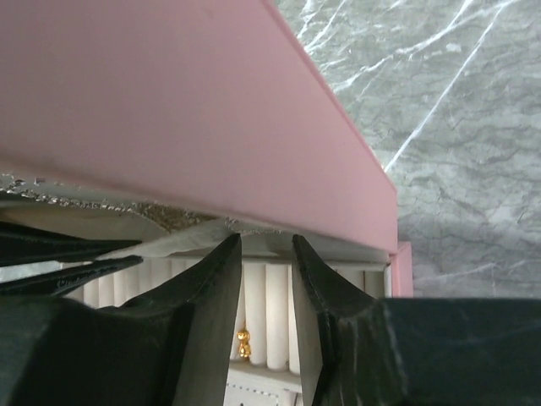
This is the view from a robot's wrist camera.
How much more depth does the point at (232, 364) have than the point at (56, 28)?
Roughly 14.1 centimetres.
Report the depth value at the point at (344, 32).
Roughly 23.7 centimetres.
Quick sanity check: the point at (453, 27) more than 8 centimetres out from the camera? Yes or no?
Yes.
Can you estimate how far the point at (232, 364) is from the point at (453, 27)?
Roughly 24.2 centimetres.
Which of the two, the point at (296, 364) or the point at (255, 192), is further from the camera?
The point at (296, 364).
Tell me the distance from the viewpoint to the point at (430, 288).
Roughly 20.6 centimetres.
